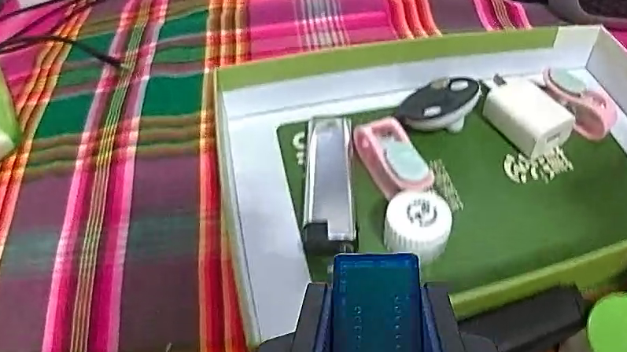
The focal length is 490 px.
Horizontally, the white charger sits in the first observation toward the right.
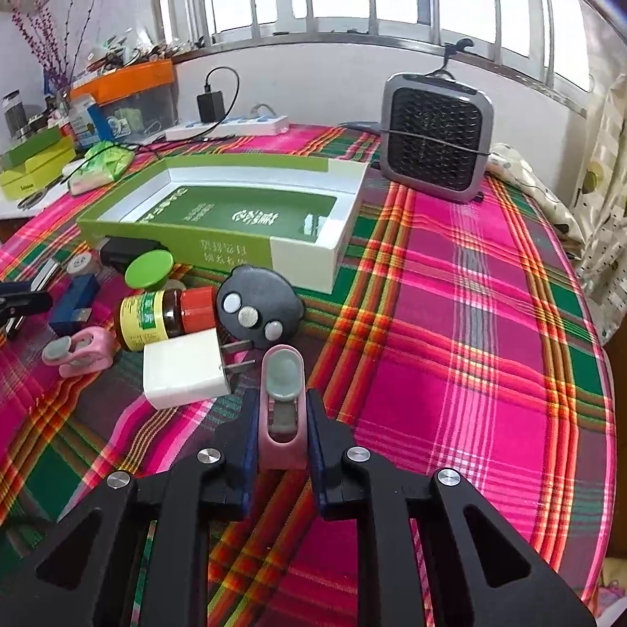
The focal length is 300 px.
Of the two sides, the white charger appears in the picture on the left.
